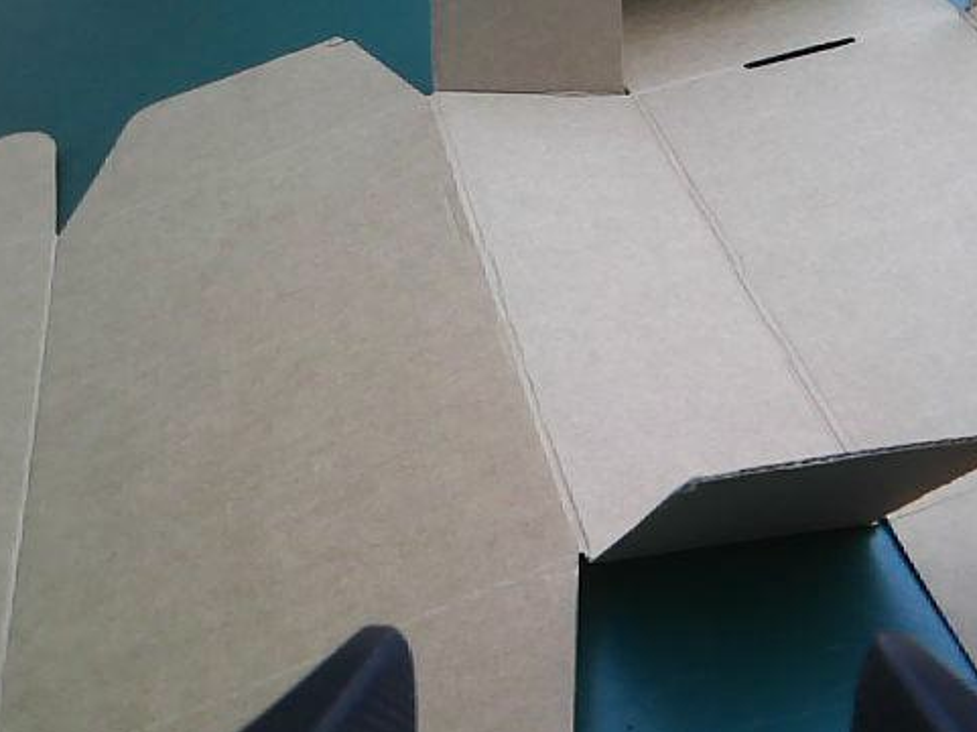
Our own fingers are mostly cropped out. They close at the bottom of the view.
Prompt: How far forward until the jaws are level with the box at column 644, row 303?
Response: Roughly 0.288 m

